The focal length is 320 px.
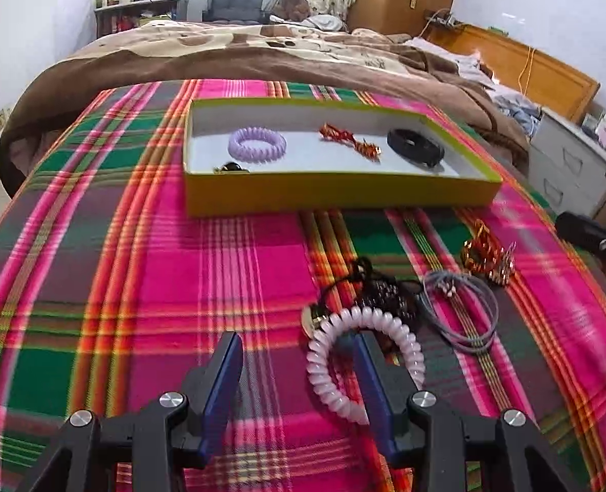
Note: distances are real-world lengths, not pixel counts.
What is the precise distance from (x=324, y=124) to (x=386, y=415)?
30.8 cm

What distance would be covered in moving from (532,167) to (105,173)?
126.0 cm

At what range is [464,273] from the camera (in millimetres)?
201

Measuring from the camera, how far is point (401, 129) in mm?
334

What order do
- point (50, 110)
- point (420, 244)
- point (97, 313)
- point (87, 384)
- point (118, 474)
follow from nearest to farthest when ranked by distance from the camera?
point (118, 474) < point (87, 384) < point (97, 313) < point (420, 244) < point (50, 110)

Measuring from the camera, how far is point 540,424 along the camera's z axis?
119 mm

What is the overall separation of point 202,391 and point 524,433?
0.091m

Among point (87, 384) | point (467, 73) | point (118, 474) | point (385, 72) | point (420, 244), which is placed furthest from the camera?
point (467, 73)

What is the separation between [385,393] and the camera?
8.0cm

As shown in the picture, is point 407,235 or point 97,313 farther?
point 407,235

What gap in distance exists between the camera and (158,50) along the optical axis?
2.312ft

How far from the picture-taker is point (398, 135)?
33.6 cm

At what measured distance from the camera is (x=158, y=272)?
0.161 meters

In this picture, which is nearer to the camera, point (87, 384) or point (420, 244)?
point (87, 384)

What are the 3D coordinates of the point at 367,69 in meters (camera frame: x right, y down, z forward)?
(0.217, -0.594, 0.919)

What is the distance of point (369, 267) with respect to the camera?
0.524 ft

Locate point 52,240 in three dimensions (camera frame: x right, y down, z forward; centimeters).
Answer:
(-16.6, -0.6, 16.0)

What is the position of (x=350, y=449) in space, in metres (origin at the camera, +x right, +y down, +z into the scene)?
(0.020, 0.084, 0.109)

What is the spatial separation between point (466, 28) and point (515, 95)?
0.900m

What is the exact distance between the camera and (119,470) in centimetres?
8.4

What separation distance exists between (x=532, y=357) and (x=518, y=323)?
2.7 cm

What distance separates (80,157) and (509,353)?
374mm

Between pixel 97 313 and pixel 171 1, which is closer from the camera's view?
pixel 97 313
